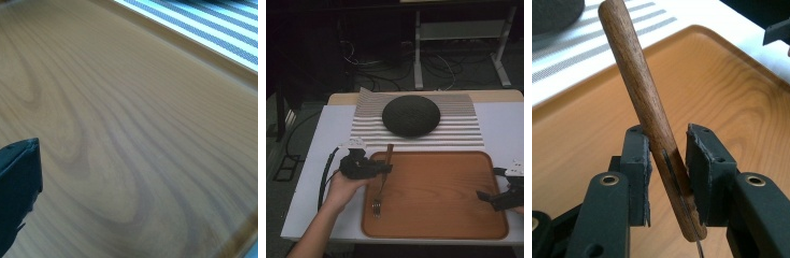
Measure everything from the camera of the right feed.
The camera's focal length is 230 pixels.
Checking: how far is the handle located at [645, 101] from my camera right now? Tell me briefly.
Depth: 8.9 centimeters.

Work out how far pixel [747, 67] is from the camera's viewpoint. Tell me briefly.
Around 36.0 centimeters.

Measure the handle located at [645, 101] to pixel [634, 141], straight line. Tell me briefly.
Roughly 1.6 centimeters in a straight line.

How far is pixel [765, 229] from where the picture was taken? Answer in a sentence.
It's about 5.3 centimeters away.

